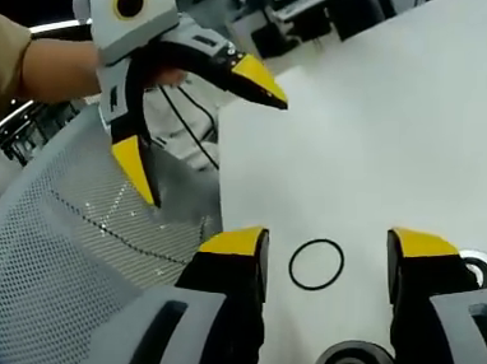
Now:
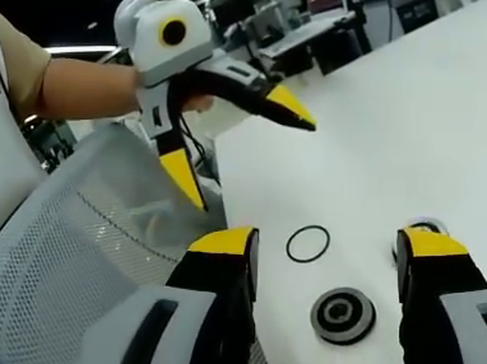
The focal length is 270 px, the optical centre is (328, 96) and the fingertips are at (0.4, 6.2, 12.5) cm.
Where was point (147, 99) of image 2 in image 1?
[106, 79]
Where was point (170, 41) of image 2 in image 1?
[125, 13]
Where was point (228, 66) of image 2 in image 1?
[194, 36]
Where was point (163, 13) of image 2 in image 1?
out of view
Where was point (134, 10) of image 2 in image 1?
out of view
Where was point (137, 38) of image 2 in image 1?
[91, 12]
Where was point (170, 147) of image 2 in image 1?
[125, 133]
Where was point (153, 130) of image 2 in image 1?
[109, 114]
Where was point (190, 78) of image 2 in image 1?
[155, 51]
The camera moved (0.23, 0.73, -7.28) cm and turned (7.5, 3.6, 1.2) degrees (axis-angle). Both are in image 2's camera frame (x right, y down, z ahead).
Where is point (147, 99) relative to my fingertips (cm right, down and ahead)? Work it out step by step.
Same point in image 1: (106, 79)
Lens distortion: too large to triangulate
Depth ≈ 19.8 cm
Right of the camera ≈ -15.9 cm
Down from the camera ≈ 0.3 cm
From the fingertips = (right, down, depth) - fingertips = (-15.9, 0.3, 19.8) - (0.4, 6.2, 12.5) = (-16.3, -5.9, 7.3) cm
If I closed now, would that point be between the fingertips? no
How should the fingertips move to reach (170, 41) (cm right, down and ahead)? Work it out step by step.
Same point in image 1: (125, 13)
Lens distortion: too large to triangulate
Depth ≈ 20.1 cm
Right of the camera ≈ -13.7 cm
Down from the camera ≈ -4.8 cm
From the fingertips = (right, down, depth) - fingertips = (-13.7, -4.8, 20.1) - (0.4, 6.2, 12.5) = (-14.1, -11.0, 7.6) cm
If I closed now, would that point be between the fingertips? no
